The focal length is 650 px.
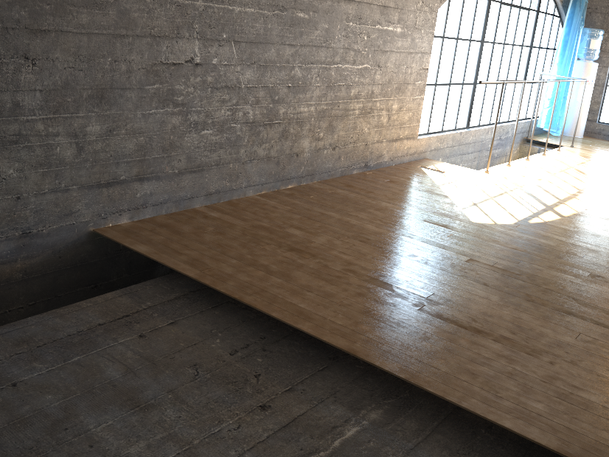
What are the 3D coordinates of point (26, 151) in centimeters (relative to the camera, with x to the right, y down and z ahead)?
(-126, -35, 289)

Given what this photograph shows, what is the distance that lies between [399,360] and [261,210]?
1.75 m

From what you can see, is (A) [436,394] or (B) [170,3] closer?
(A) [436,394]

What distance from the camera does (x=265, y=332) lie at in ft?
8.84

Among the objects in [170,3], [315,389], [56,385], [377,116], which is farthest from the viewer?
[377,116]

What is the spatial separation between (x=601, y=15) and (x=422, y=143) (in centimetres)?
451

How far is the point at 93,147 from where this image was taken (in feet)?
10.4

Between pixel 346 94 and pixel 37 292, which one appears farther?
pixel 346 94

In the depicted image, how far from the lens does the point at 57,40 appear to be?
2.84 metres

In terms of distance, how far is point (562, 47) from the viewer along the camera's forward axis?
8.30m

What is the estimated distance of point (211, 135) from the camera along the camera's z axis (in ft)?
12.5

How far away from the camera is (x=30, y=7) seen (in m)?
2.69

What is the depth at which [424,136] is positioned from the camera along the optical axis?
6113mm

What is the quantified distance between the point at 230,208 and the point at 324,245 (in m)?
0.74

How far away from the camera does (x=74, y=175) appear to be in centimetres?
313

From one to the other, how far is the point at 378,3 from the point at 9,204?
124 inches

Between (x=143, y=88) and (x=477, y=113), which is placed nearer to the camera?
(x=143, y=88)

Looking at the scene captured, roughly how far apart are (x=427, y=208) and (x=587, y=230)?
1068mm

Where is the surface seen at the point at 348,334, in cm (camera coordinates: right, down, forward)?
(17, 41, 259)

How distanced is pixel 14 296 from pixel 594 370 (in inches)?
99.5

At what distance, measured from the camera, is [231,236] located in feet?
11.4

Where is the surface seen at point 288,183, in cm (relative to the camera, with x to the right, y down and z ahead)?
(-11, -32, 457)

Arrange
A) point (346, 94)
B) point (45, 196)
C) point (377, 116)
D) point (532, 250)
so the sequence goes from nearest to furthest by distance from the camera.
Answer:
point (45, 196) → point (532, 250) → point (346, 94) → point (377, 116)
